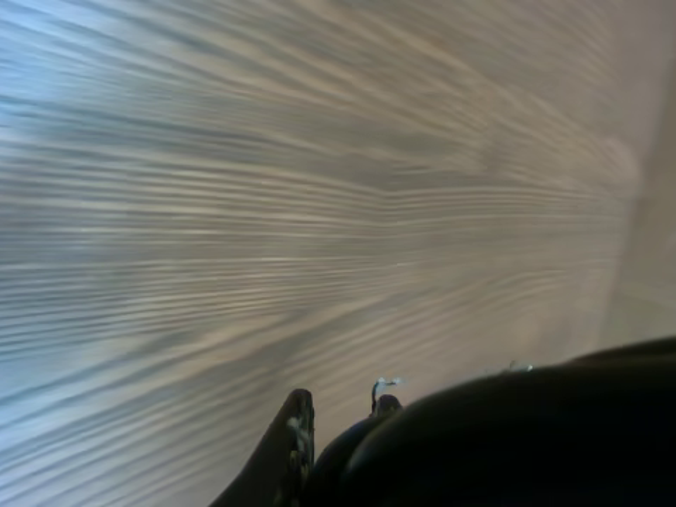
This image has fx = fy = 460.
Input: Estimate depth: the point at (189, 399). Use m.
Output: approximately 0.22 m
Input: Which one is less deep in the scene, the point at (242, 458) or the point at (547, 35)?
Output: the point at (242, 458)
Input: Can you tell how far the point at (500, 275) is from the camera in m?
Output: approximately 0.43 m
